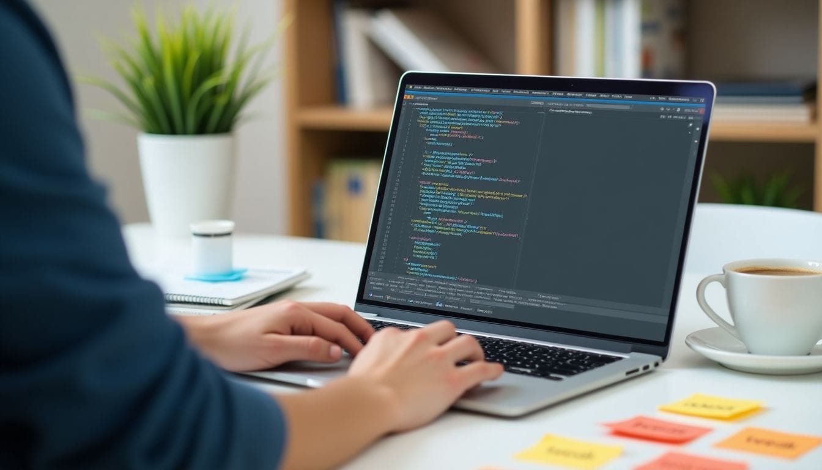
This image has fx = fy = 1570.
Would the laptop seen at (x=536, y=226) make it through a 80 cm-wide passage?

yes

Ignoring perspective, which is bigger, the yellow sticky note seen at (x=711, y=407) or the laptop keyboard?

the laptop keyboard

Work out how long the book on shelf seen at (x=425, y=42) is.

about 26 cm

Longest visible extent of the sticky note seen at (x=657, y=429)?

about 8 cm

